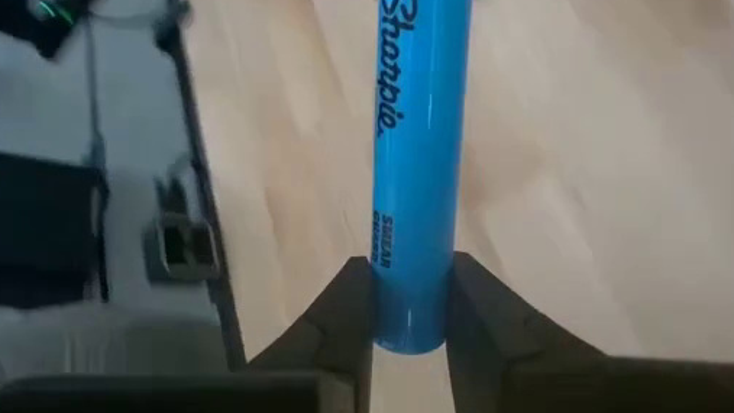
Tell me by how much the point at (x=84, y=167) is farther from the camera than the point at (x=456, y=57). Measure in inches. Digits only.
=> 87.2
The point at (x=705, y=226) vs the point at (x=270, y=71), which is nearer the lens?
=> point at (x=705, y=226)
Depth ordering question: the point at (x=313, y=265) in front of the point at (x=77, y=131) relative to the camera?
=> Yes.
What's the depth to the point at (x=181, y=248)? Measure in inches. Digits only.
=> 13.4
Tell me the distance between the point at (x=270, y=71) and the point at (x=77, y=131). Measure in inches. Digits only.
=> 103.3
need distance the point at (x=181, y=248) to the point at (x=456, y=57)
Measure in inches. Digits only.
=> 11.9
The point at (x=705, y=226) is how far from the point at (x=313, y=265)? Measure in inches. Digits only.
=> 8.4
